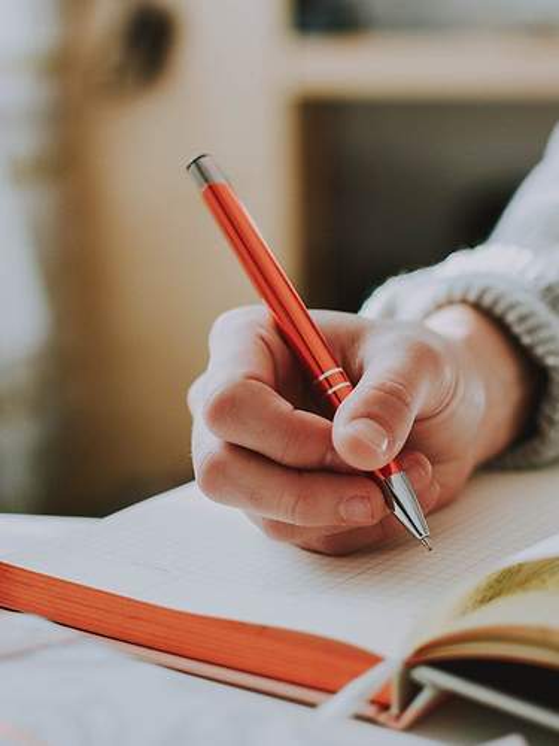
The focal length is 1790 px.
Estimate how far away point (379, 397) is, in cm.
48.0
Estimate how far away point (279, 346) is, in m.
0.529
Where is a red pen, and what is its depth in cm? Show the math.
Pixel: (297, 326)
Endpoints: (196, 158), (428, 546)
Size in pixels = sqrt((428 - 196)**2 + (546 - 158)**2) = 452 px
True size ~ 13.0 cm
Distance from the camera = focal length * true size / size in pixels = 1790 * 13.0 / 452 = 51.5 cm
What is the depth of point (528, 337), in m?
0.611
